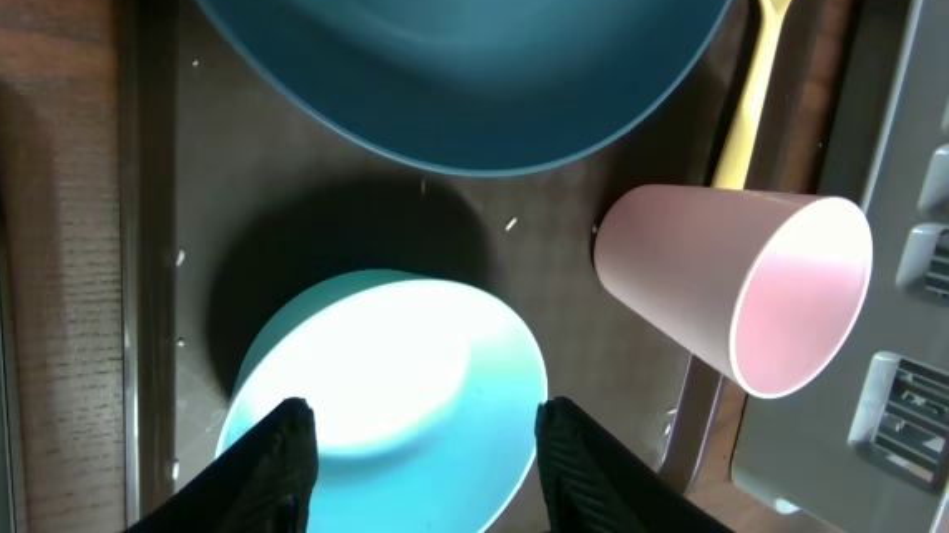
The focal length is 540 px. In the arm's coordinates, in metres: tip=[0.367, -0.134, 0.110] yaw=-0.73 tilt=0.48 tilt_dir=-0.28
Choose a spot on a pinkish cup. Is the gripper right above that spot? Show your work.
Pinkish cup: at (737, 266)
Where the gripper would land: (285, 254)
Gap right in the picture ≈ 0.133 m
Gap up in the picture ≈ 0.003 m
Picture right, in the arm's axes = (cos(yaw), sin(yaw)) = (cos(-0.73), sin(-0.73)) = (0.745, -0.667)
Picture up, in the arm's axes = (-sin(yaw), cos(yaw)) = (0.667, 0.745)
Move = gap right × picture right + gap up × picture up = 0.133 × (0.745, -0.667) + 0.003 × (0.667, 0.745) = (0.101, -0.086) m
Goal = tip + move = (0.367, -0.134) + (0.101, -0.086) = (0.468, -0.220) m
Distance to move = √(0.101² + (-0.086)²) = 0.133 m
Lined up (within 0.02 m)? 0.133 ≥ 0.02, so no
